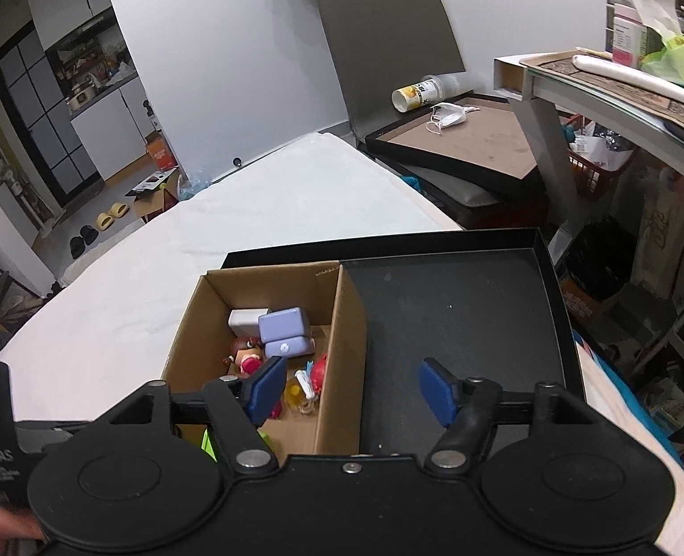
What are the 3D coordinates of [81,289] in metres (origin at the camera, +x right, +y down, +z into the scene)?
(-0.574, 0.023, 0.563)

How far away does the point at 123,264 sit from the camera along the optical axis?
571 millimetres

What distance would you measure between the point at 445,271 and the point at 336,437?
23.2 centimetres

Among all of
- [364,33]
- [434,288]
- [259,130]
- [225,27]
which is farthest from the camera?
[259,130]

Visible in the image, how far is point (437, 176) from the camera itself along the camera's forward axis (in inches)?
21.31

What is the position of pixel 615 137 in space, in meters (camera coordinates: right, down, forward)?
(0.509, -0.268, 0.419)

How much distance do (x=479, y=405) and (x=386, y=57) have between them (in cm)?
87.2

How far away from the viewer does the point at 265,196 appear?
0.588 metres

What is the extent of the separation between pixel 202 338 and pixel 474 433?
30.1cm

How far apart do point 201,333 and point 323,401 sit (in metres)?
0.164

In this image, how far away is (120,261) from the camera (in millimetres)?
583

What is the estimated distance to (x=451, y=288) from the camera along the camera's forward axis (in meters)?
0.359

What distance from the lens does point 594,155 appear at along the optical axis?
42.7 cm

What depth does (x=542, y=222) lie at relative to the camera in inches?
26.98

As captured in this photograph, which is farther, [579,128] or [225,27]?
[225,27]

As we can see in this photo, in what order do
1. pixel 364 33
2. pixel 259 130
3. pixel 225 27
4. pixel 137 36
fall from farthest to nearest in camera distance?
1. pixel 259 130
2. pixel 225 27
3. pixel 137 36
4. pixel 364 33

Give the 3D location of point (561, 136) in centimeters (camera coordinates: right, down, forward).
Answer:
(27.5, -18.1, 32.4)

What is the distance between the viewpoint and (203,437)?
10.19 inches

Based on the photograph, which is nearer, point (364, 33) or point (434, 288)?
point (434, 288)

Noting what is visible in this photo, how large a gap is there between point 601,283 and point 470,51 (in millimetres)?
715

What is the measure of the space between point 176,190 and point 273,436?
60.05 inches

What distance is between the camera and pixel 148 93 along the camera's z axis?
44.39 inches

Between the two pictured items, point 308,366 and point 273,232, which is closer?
point 308,366
